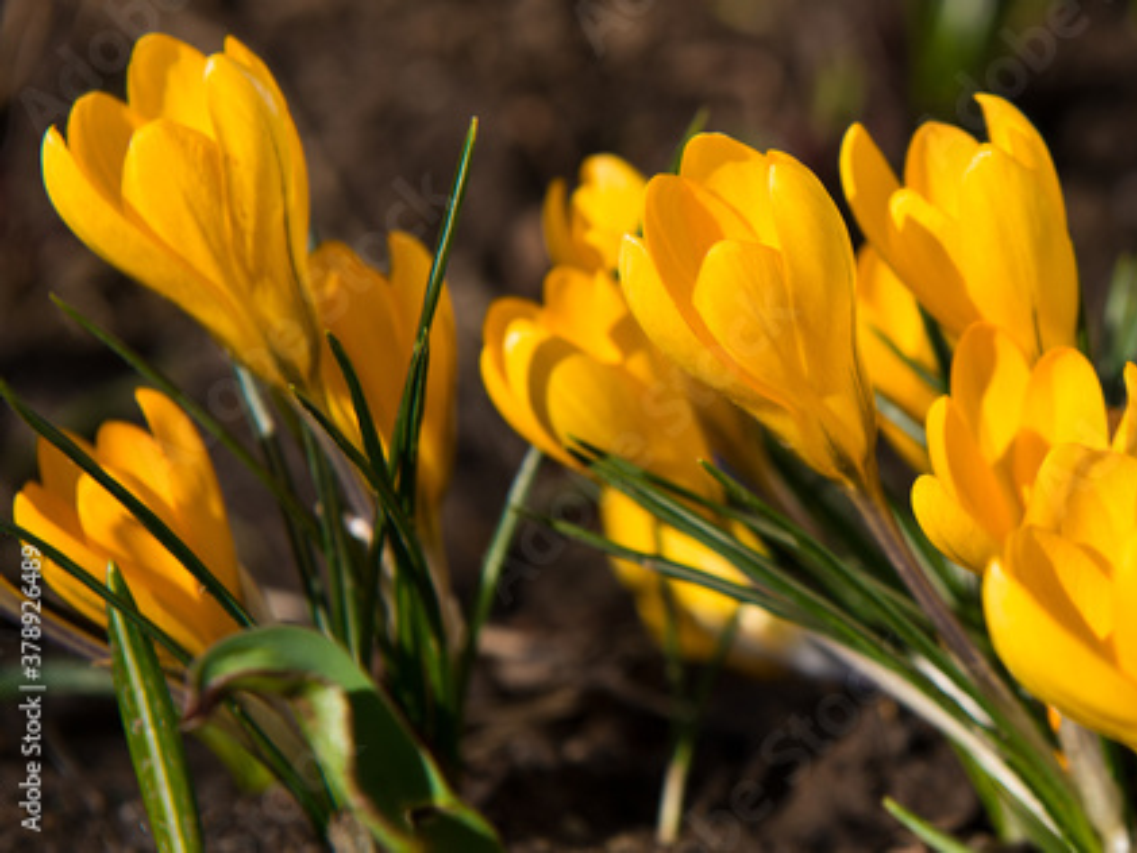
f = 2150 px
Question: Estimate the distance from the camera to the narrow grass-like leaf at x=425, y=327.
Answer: 251 mm

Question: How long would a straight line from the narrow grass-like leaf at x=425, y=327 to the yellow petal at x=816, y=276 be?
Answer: 50 mm

